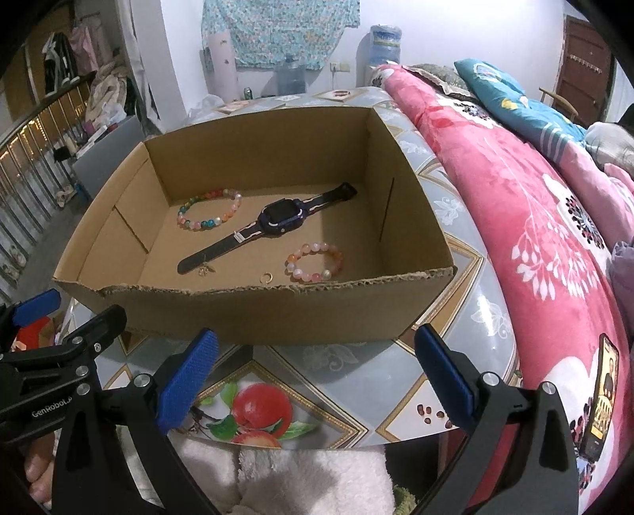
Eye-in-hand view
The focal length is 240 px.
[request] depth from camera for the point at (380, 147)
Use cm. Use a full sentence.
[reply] The distance from the camera to the point at (380, 147) is 21.8 cm.
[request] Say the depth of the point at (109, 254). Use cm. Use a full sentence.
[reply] Along the camera's viewing axis, the point at (109, 254) is 19.4 cm out.
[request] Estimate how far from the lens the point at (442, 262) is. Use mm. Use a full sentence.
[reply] In camera coordinates, the point at (442, 262) has a depth of 118 mm.
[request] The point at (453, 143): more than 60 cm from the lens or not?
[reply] no
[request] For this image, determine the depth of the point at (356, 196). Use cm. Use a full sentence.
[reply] The point at (356, 196) appears at a camera distance of 30.0 cm.
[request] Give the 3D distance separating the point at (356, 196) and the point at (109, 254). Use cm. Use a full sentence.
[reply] distance from the point at (356, 196) to the point at (109, 254) is roughly 30.3 cm
